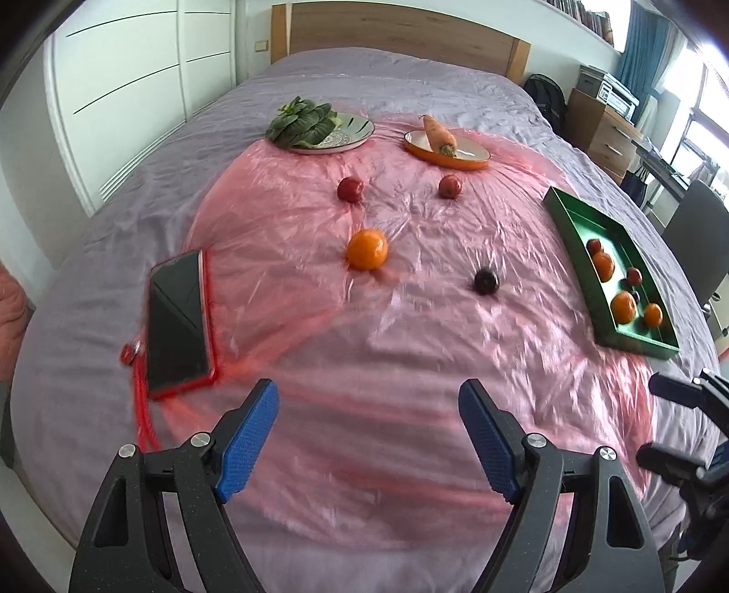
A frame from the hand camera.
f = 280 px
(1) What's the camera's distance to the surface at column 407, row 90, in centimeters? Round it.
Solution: 77
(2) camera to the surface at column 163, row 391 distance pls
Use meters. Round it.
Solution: 0.18
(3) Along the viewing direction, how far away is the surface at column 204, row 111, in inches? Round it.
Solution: 23
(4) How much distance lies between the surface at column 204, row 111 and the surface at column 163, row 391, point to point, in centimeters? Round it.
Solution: 82
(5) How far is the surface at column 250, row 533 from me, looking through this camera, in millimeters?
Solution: 133
